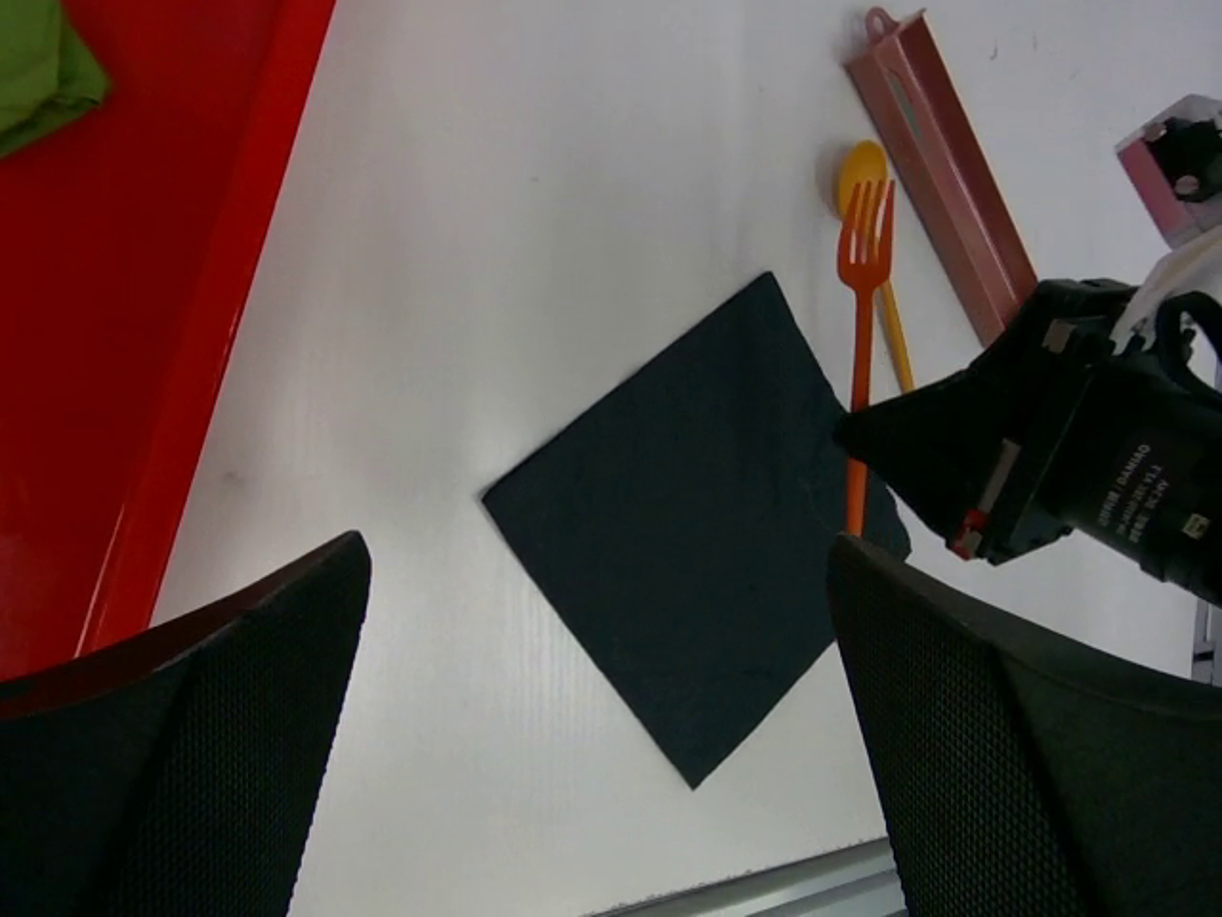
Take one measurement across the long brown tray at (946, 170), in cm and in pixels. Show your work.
Real size ≈ 5.1 cm
Edges: (904, 188), (981, 155)
Size in pixels = √((981 - 904)² + (188 - 155)²) = 84 px
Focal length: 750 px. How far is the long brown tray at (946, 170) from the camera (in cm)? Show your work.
Depth = focal length × real size / size in pixels = 750 × 5.1 / 84 = 45.5 cm
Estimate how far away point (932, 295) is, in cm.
45.6
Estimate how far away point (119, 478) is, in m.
0.27
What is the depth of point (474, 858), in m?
0.34
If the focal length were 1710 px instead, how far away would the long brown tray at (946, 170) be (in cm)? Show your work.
Depth = focal length × real size / size in pixels = 1710 × 5.1 / 84 = 103.8 cm
